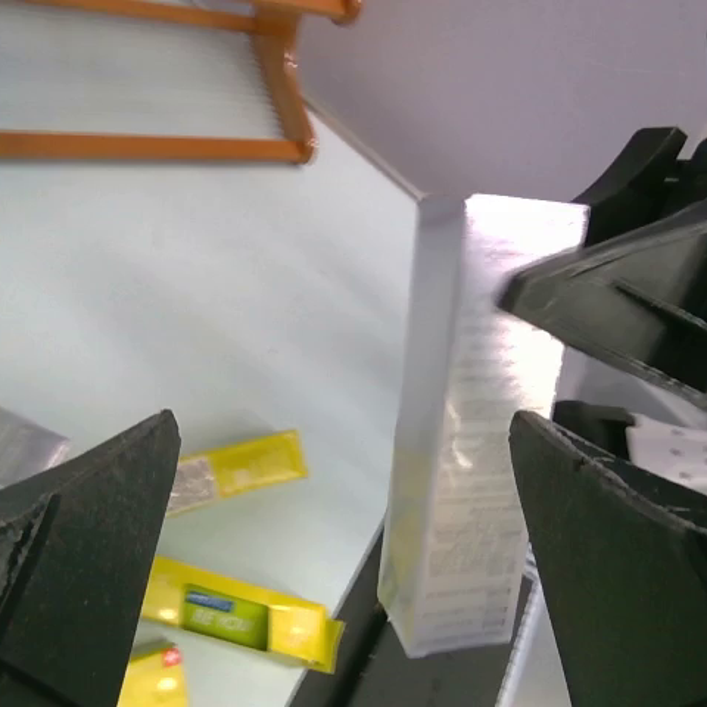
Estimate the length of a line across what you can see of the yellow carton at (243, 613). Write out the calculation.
Physical size: about 3.9 cm
Edge pixels: (235, 642), (252, 586)
Size in the image = sqrt((252 - 235)^2 + (642 - 586)^2) = 59 px
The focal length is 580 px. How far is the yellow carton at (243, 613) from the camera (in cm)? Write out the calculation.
Depth = focal length * physical size / size in the image = 580 * 3.9 / 59 = 38.3 cm
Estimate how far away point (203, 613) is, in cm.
37.6
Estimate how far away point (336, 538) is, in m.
0.466
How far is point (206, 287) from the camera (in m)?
0.498
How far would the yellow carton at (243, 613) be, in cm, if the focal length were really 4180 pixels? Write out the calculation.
Depth = focal length * physical size / size in the image = 4180 * 3.9 / 59 = 276.3 cm
